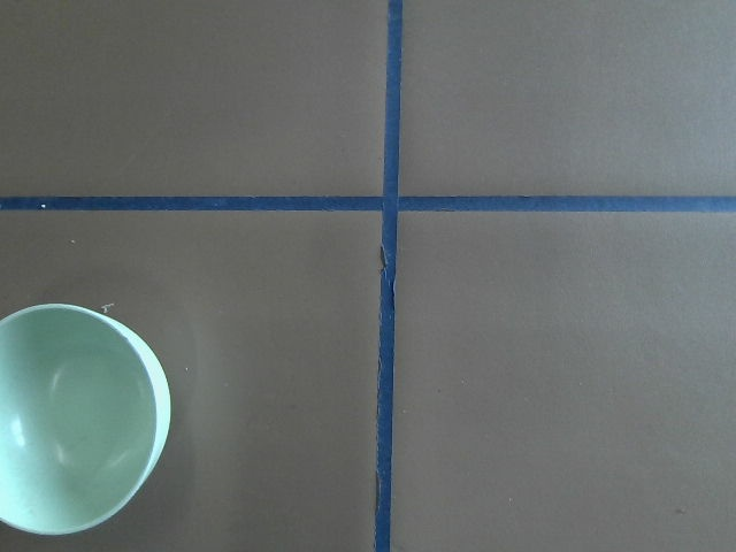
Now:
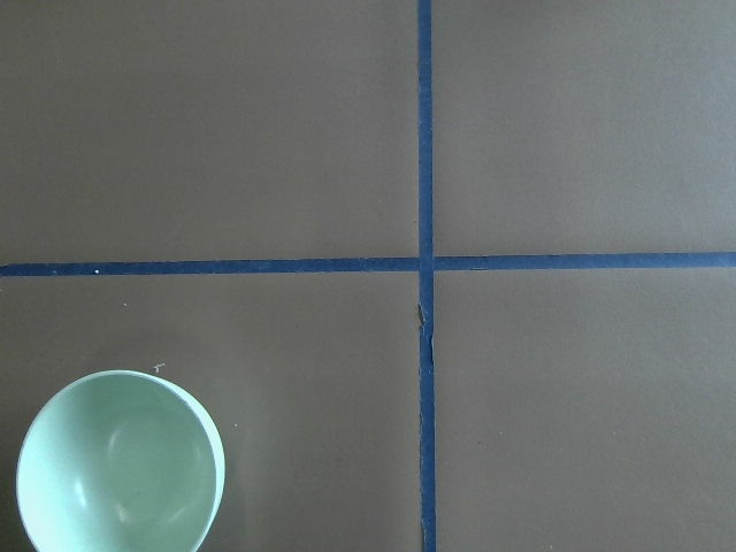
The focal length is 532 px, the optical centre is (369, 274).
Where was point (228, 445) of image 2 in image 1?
[177, 389]
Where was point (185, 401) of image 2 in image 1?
[127, 338]
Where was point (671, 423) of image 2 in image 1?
[640, 375]
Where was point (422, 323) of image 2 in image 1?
[384, 266]
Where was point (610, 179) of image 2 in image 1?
[587, 117]
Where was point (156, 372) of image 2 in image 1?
[104, 311]
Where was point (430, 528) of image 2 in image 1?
[386, 478]
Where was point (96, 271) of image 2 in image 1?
[42, 206]
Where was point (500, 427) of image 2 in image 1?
[462, 375]
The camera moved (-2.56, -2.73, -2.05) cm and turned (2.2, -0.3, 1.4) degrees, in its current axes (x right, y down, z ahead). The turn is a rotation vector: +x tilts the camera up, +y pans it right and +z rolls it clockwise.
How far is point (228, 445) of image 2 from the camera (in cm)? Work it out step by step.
Match in image 1: (177, 389)
Lens distortion: small
With the camera's turn undone = (177, 389) rotated by (-2.2, 0.3, -1.4) degrees = (182, 415)
Shift in x = 182 - 228 = -46 px
Pixels from centre = 182 - 369 = -187 px
Depth = (focal length * move right - pixels from centre * move ahead) / shift = (532 * (-2.56) - (-187) * (-2.05)) / (-46) = (-1361.92 - 383.35) / (-46) = -1745.27 / (-46) = 37.9 cm
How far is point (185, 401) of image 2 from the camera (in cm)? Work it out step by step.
Match in image 1: (127, 338)
Lens distortion: small
With the camera's turn undone = (127, 338) rotated by (-2.2, 0.3, -1.4) degrees = (131, 365)
Shift in x = 131 - 185 = -54 px
Pixels from centre = 131 - 369 = -238 px
Depth = (focal length * move right - pixels from centre * move ahead) / shift = (532 * (-2.56) - (-238) * (-2.05)) / (-54) = (-1361.92 - 487.9) / (-54) = -1849.82 / (-54) = 34.3 cm
